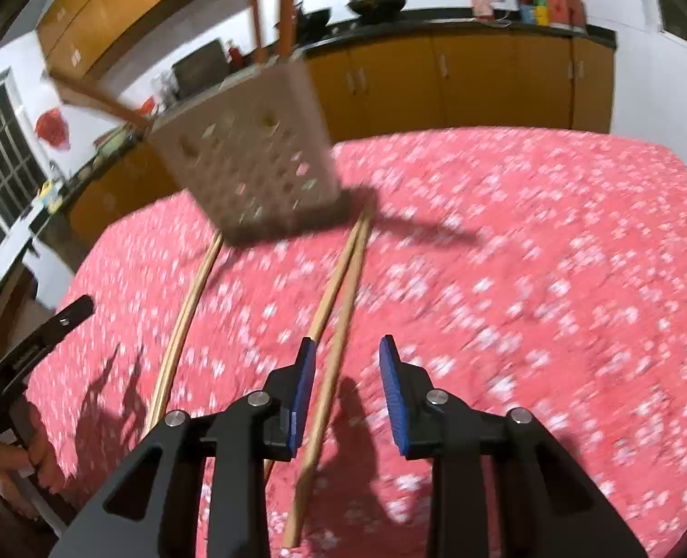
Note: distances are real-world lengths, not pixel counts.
How distant is point (479, 340) from point (380, 496)?
A string stretched from point (380, 496) to point (479, 340) would measure 9.9 cm.
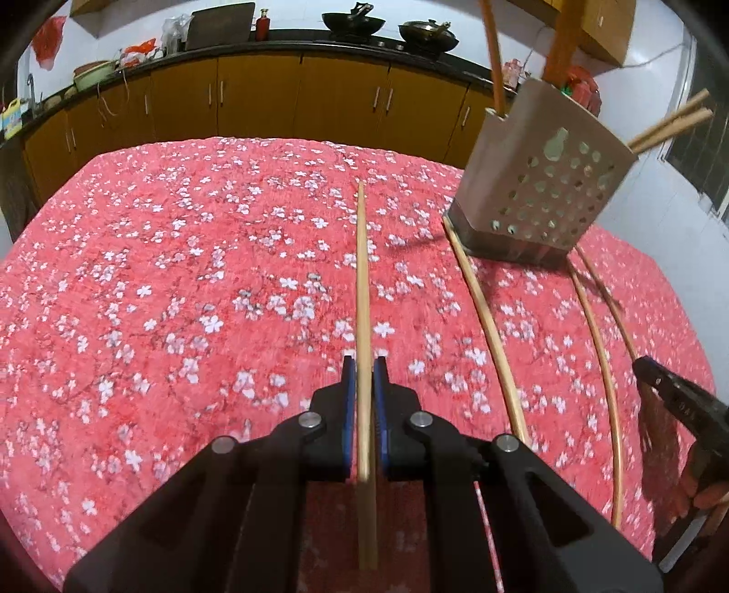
How distant is point (558, 194) from point (286, 122)?
A string stretched from point (286, 122) to point (558, 194) would measure 125.4 cm.
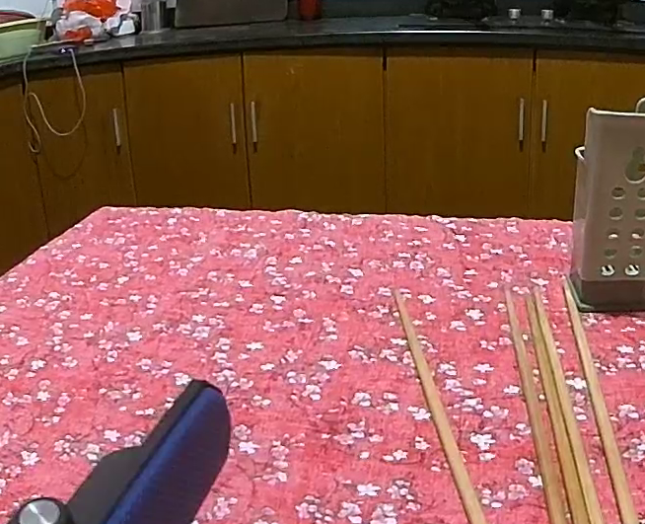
How distant is point (74, 4) from point (286, 126)?
A string stretched from point (286, 126) to point (74, 4) would measure 116.2 cm.
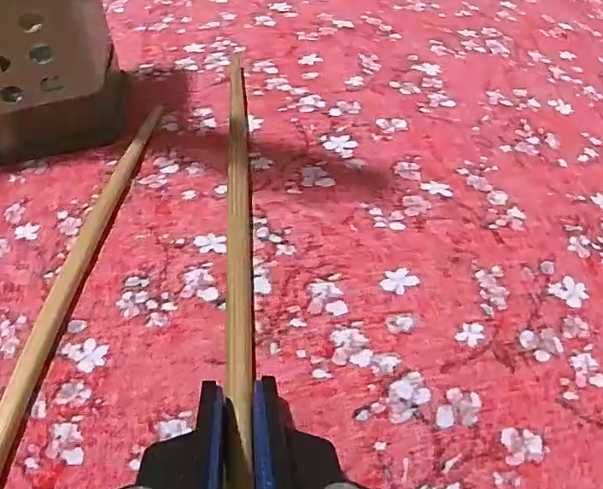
How distant is point (577, 355) from point (590, 111)?
A string stretched from point (590, 111) to point (577, 355) would measure 13.7 cm.
